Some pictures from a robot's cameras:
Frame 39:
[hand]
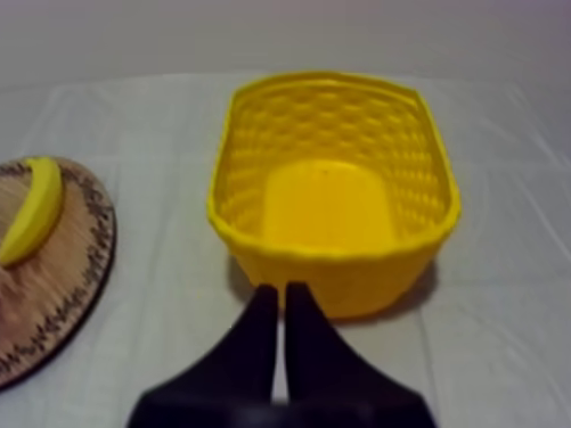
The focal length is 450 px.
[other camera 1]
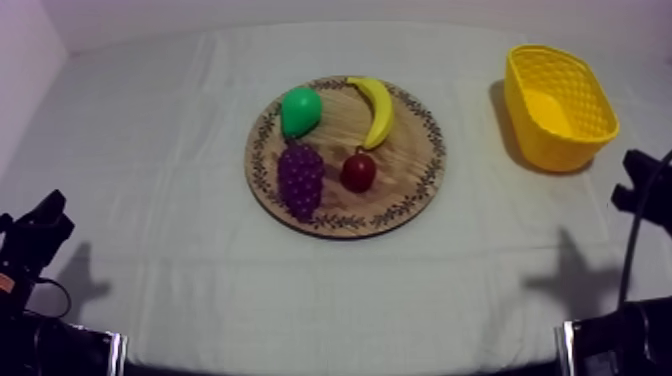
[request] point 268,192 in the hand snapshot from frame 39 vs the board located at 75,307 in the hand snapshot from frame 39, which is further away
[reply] point 268,192 in the hand snapshot from frame 39
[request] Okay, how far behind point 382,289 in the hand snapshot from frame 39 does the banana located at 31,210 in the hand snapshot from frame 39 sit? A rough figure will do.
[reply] 0.08 m
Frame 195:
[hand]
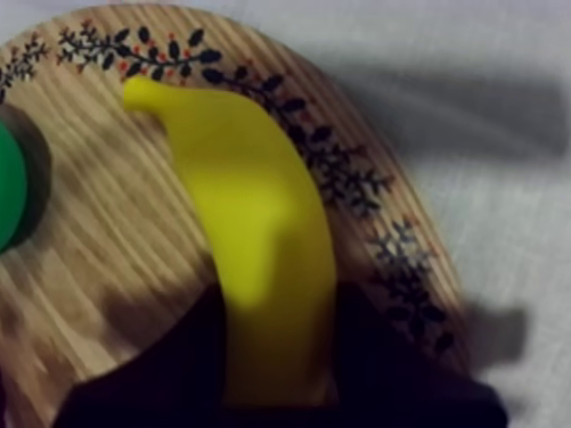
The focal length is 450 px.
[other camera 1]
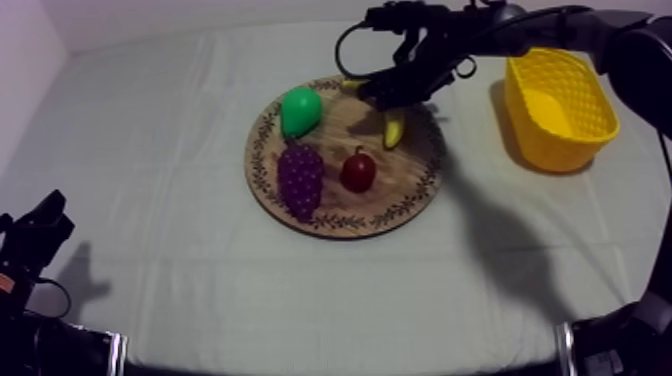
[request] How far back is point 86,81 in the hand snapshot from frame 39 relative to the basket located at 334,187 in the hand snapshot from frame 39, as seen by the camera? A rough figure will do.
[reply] 0.18 m
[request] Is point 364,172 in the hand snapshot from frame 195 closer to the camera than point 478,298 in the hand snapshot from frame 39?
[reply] yes
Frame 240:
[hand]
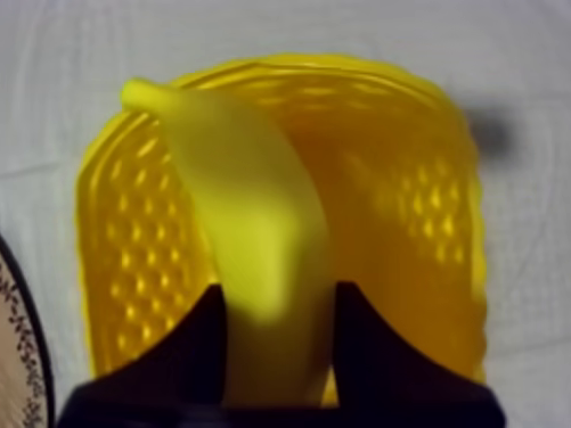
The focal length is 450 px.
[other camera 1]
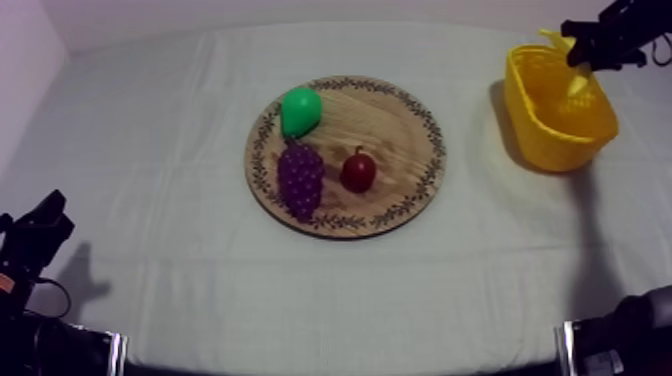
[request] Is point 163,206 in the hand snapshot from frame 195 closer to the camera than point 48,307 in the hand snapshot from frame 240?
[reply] yes
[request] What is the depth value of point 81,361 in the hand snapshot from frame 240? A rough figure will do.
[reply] 0.30 m
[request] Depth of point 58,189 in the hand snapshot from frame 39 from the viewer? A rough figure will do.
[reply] 0.42 m
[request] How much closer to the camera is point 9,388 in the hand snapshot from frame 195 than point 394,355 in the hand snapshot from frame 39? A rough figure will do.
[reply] 0.16 m
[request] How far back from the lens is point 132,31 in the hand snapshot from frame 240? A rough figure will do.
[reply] 0.31 m
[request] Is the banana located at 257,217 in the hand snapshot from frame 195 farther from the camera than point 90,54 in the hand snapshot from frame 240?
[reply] no
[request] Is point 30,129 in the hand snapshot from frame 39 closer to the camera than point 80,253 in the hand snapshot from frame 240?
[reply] no
